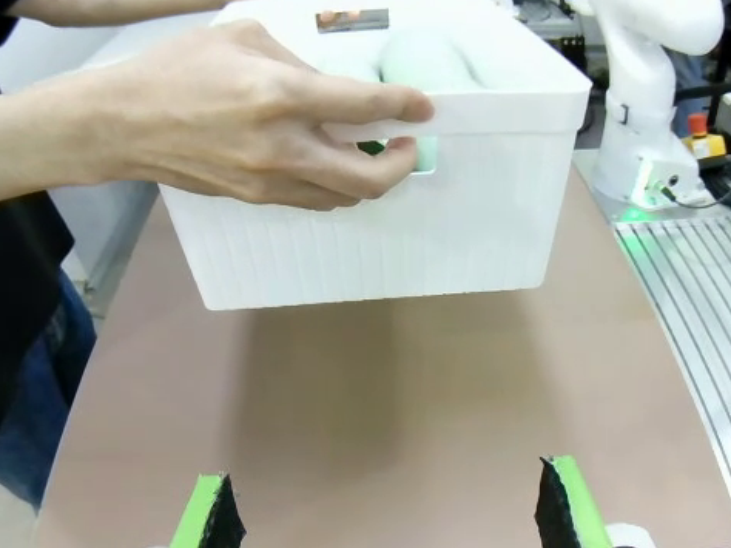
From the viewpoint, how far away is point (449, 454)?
1.441 ft

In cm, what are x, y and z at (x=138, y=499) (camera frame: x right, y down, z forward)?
(-19.6, 19.3, 42.8)

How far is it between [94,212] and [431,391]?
7.043 feet

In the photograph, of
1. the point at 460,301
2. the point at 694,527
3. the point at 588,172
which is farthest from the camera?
the point at 588,172

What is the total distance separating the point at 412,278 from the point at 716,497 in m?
0.313

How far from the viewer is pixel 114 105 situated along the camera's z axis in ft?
0.716

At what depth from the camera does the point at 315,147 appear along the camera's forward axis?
23.1cm

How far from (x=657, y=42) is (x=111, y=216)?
2.300 meters

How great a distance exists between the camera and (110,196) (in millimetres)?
2360

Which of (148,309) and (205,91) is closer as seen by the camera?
(205,91)

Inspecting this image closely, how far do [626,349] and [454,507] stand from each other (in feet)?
0.769

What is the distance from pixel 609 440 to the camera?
0.428m

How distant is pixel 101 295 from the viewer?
217.6 cm

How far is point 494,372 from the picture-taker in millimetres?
497

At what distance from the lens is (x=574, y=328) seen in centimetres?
52.7

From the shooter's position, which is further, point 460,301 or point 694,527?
point 460,301

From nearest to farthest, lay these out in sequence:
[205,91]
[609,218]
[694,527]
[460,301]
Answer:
[205,91]
[694,527]
[460,301]
[609,218]

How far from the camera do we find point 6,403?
543mm

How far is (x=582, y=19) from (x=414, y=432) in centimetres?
191.0

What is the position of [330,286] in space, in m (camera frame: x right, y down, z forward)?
(-0.023, 0.008, 0.368)

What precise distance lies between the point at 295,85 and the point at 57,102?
11.2cm

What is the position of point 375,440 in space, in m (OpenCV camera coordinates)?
(0.009, 0.140, 0.455)

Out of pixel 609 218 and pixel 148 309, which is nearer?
pixel 148 309
